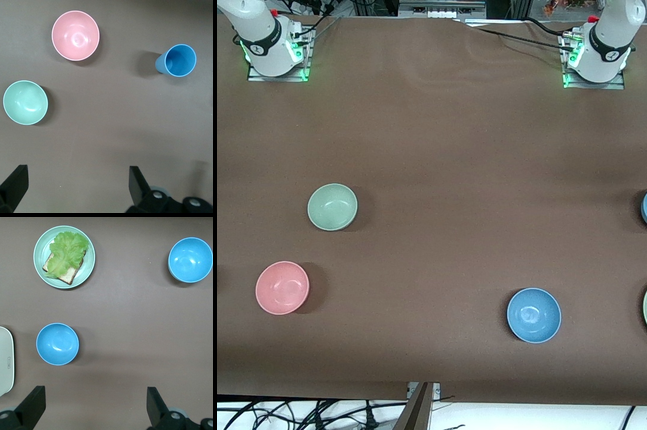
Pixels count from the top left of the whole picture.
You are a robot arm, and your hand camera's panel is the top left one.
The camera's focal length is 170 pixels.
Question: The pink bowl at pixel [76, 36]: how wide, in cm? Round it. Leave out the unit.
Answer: 13

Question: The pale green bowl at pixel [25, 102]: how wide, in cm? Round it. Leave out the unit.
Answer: 13

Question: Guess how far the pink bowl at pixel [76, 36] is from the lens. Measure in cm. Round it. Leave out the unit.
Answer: 52

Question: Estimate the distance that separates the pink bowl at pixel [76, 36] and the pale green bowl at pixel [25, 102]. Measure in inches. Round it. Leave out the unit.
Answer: 10

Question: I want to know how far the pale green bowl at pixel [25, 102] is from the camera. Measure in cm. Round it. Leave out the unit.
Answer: 56

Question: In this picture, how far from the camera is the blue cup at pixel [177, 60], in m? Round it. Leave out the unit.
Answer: 0.51

